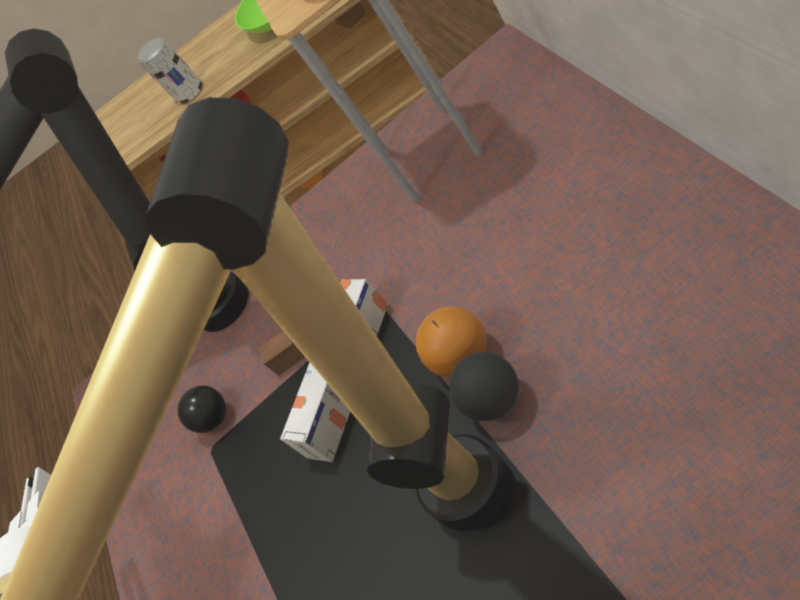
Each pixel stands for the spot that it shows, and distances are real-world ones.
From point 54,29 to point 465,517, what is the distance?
307.9 centimetres

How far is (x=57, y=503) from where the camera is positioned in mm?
527

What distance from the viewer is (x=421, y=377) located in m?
0.90

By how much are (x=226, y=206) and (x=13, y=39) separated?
22.42 inches

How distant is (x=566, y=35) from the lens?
98.7cm

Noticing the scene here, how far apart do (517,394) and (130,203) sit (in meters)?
0.49

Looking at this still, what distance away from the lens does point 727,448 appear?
0.70 m

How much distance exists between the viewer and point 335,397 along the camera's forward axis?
0.90 metres

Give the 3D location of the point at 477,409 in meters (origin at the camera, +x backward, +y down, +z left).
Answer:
(-0.782, 0.102, -0.072)

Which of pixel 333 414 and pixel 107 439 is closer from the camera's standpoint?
pixel 107 439

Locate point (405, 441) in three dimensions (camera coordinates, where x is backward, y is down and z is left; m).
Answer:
(-0.665, 0.112, -0.004)

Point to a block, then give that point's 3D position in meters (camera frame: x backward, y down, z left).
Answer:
(280, 353), at (-0.979, 0.062, 0.139)

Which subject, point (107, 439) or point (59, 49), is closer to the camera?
point (107, 439)

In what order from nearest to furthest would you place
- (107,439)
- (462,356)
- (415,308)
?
1. (107,439)
2. (462,356)
3. (415,308)

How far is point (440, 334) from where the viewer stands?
32.56 inches

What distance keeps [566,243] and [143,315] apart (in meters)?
0.54

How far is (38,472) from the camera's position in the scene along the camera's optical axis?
2.852 ft

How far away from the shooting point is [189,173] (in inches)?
16.62
